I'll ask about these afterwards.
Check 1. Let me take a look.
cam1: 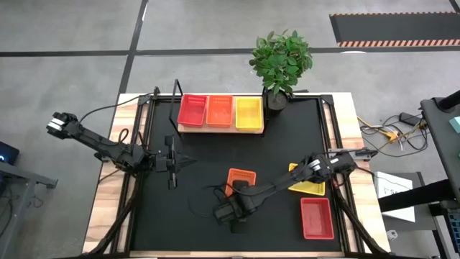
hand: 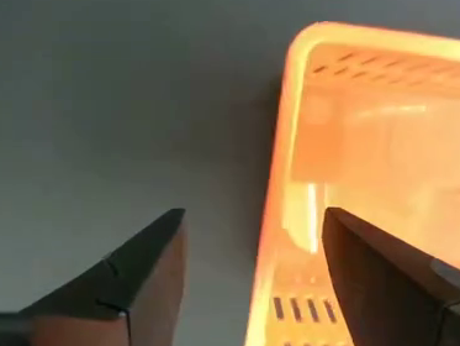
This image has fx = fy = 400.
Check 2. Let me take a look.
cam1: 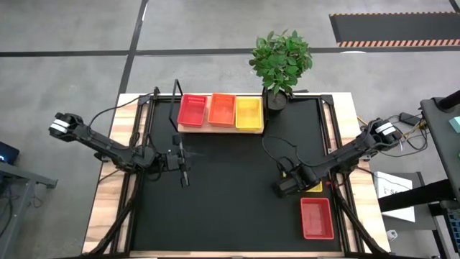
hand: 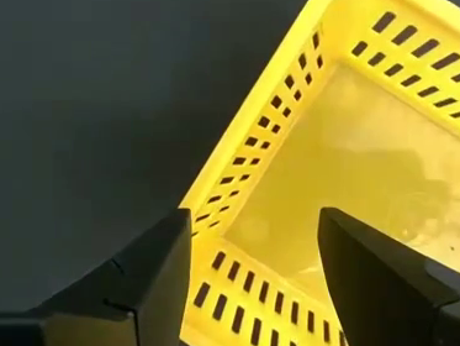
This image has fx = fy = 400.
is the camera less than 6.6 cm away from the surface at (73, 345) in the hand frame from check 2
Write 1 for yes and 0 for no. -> 1
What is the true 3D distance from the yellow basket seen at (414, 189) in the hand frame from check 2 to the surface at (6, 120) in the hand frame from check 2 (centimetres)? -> The segment joining the yellow basket seen at (414, 189) in the hand frame from check 2 and the surface at (6, 120) in the hand frame from check 2 has a length of 18.7 cm.
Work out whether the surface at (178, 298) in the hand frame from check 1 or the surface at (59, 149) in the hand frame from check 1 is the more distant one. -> Of the surface at (178, 298) in the hand frame from check 1 and the surface at (59, 149) in the hand frame from check 1, the more remote from the camera is the surface at (59, 149) in the hand frame from check 1.
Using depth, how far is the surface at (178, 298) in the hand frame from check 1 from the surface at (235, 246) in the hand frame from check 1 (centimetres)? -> Going straight from the surface at (178, 298) in the hand frame from check 1 to the surface at (235, 246) in the hand frame from check 1 covers 7.8 cm.
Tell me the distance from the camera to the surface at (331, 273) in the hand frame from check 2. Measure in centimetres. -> Seen from the camera, the surface at (331, 273) in the hand frame from check 2 lies at a depth of 9.9 cm.
